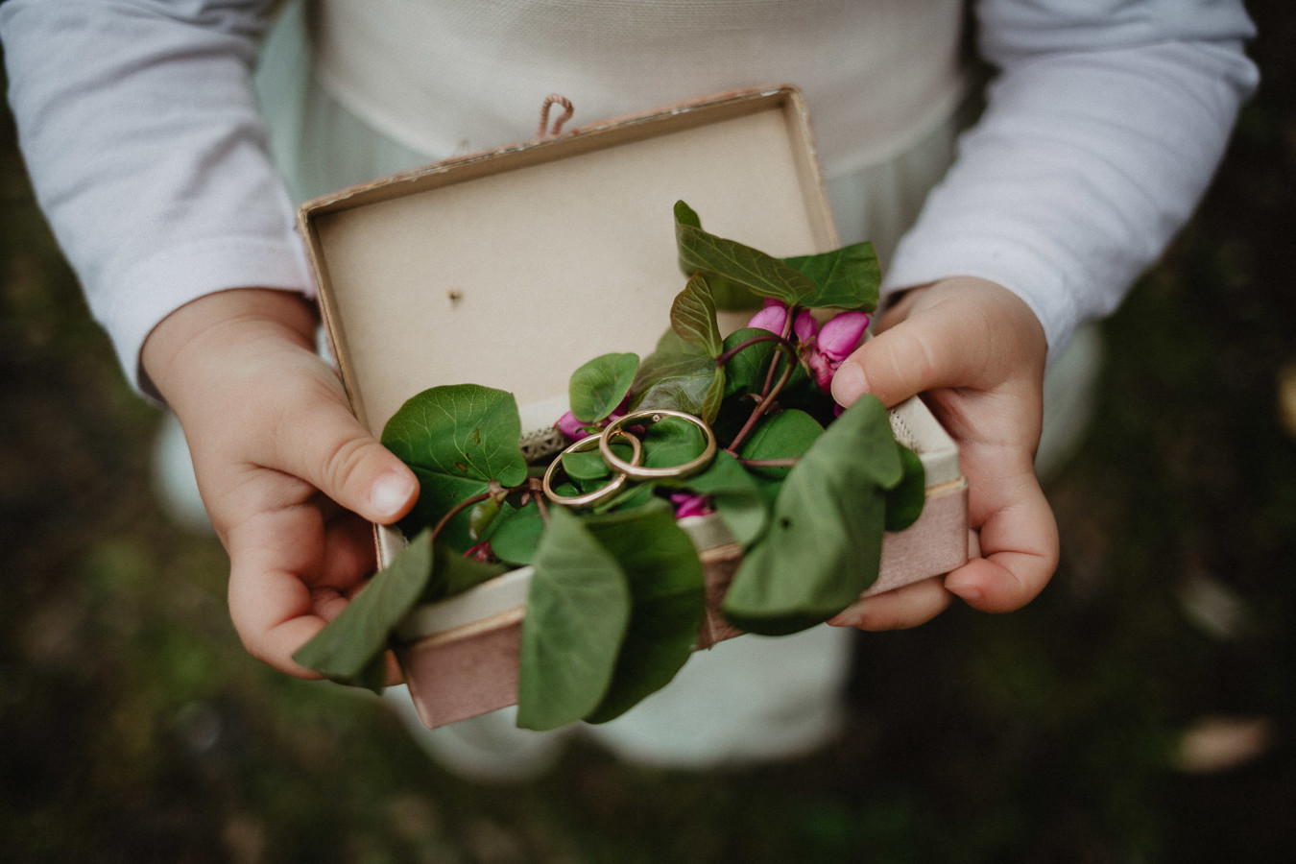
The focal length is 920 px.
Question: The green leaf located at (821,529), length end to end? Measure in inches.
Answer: Roughly 1.6 in.

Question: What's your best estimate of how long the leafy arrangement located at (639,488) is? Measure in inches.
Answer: Roughly 4.5 in.

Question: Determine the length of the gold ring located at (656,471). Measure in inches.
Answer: Roughly 0.8 in.

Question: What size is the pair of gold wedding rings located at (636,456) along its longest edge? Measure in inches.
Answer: Roughly 1.2 in.

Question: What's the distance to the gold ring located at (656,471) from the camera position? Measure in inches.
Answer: Roughly 6.1 in.

